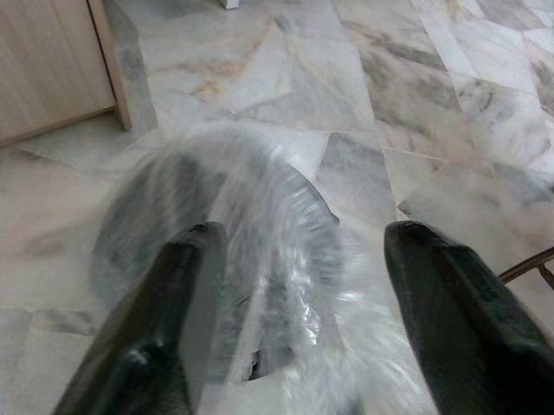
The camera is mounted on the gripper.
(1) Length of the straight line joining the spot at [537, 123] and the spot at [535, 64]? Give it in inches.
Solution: about 10.7 inches
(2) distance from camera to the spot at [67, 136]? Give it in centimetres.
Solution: about 71.5 centimetres
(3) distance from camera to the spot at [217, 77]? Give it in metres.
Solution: about 0.846 metres
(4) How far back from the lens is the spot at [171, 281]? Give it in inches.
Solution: about 2.5 inches
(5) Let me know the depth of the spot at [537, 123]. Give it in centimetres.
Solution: about 110.1 centimetres
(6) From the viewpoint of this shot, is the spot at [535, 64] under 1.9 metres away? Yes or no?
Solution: yes
